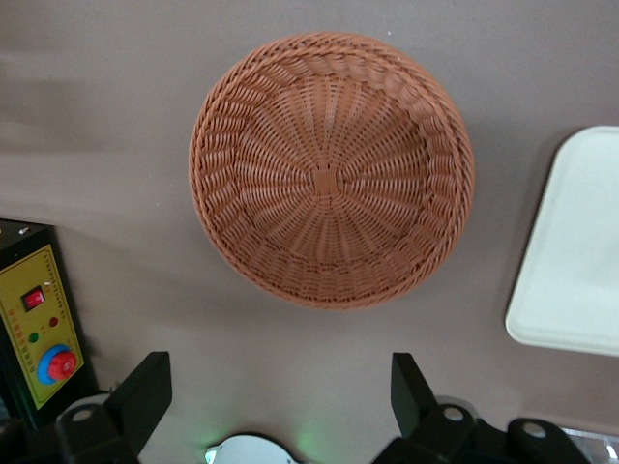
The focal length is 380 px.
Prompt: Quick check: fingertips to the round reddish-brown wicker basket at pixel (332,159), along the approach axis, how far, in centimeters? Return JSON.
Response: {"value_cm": 26.6}

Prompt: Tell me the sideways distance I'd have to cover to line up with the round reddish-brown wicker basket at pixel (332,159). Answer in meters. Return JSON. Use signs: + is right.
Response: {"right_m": 0.036}

